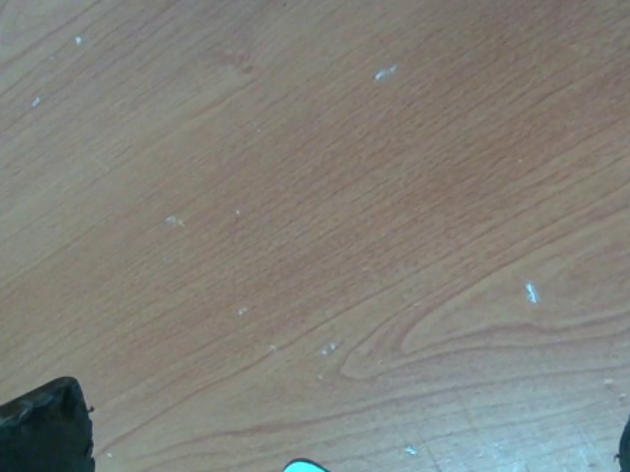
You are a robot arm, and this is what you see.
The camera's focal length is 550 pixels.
[INFO] pixel <597, 429> z distance from camera: 17.6 cm
[INFO] pixel <324, 135>–pixel <115, 348> distance: 13.7 cm
[INFO] depth of pixel <133, 285>: 24.0 cm
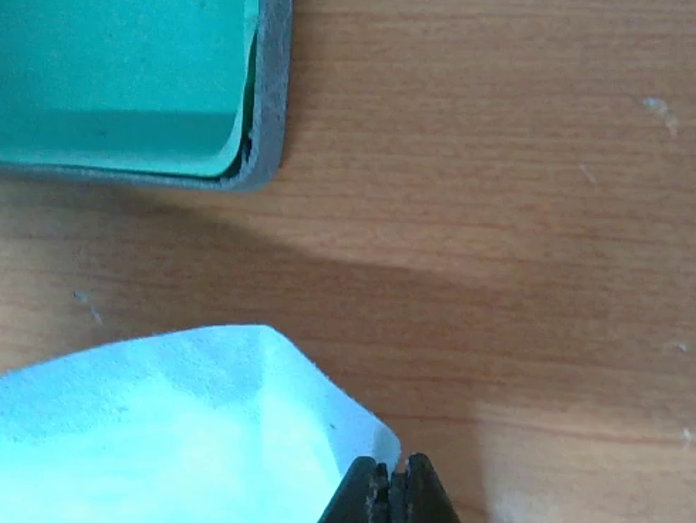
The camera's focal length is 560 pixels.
[INFO] pixel <218, 434> z distance from camera: 10.9 cm
[INFO] pixel <460, 277>–pixel <404, 465> distance: 4.4 cm
[INFO] depth of pixel <473, 270>: 11.6 cm
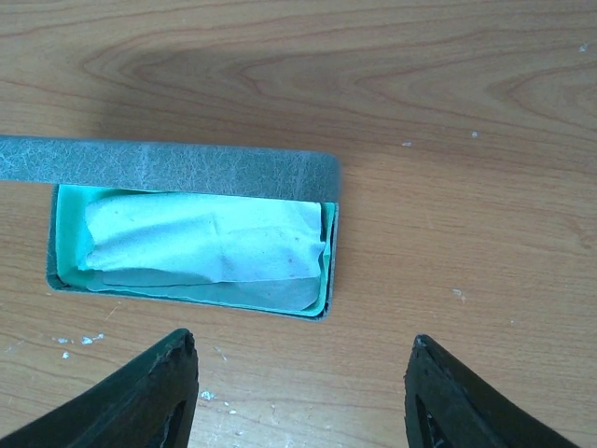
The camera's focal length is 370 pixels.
[INFO] pixel <159, 357> z distance from camera: 7.5 cm
[INFO] pixel <159, 357>–pixel <440, 191> distance: 16.6 cm
[INFO] depth of pixel <434, 347>: 8.3 cm
